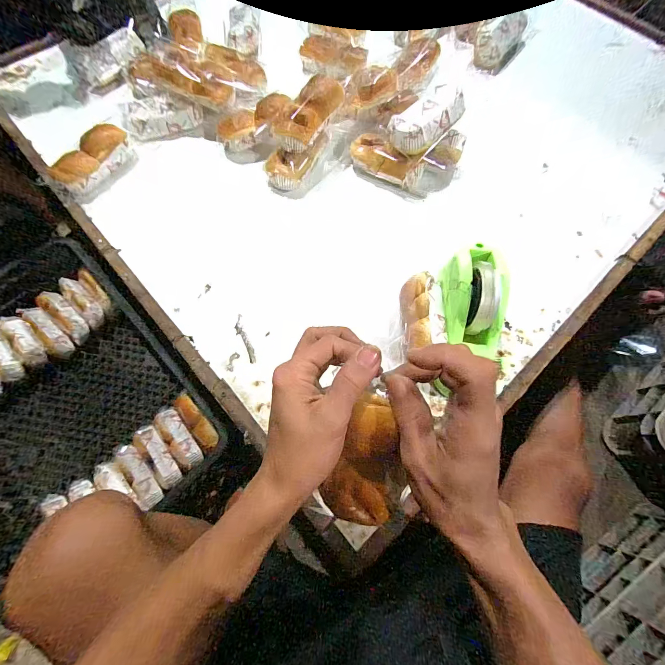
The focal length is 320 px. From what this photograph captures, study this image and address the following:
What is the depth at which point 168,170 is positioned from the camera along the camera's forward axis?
60.8 centimetres

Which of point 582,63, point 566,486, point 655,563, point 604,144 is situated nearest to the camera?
point 566,486

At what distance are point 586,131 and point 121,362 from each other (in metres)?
1.155

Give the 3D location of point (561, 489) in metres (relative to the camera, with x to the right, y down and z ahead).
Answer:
(0.341, 0.233, 0.469)

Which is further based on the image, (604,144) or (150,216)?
(604,144)

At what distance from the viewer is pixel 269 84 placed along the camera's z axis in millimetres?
689

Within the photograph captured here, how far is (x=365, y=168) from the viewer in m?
0.584

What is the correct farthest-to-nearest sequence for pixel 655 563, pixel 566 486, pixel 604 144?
pixel 604 144, pixel 655 563, pixel 566 486

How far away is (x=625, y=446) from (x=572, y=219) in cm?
50.2

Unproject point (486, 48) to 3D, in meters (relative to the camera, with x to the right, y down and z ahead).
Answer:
(0.338, -0.624, 0.694)

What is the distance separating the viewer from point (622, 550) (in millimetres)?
591

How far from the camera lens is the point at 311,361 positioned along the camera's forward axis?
0.227 metres

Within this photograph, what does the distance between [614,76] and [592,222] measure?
0.427 meters

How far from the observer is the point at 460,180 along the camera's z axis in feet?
1.953

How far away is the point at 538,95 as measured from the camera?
0.704 metres

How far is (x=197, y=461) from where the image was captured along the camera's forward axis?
0.628m

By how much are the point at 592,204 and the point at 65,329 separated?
3.743 ft

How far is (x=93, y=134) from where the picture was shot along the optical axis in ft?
1.850

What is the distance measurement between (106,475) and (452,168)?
88.3 cm

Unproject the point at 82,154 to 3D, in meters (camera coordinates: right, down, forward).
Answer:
(-0.440, -0.314, 0.555)

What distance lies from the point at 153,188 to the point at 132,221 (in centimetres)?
8.1

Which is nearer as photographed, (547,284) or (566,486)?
(566,486)

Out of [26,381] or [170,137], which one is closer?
[170,137]
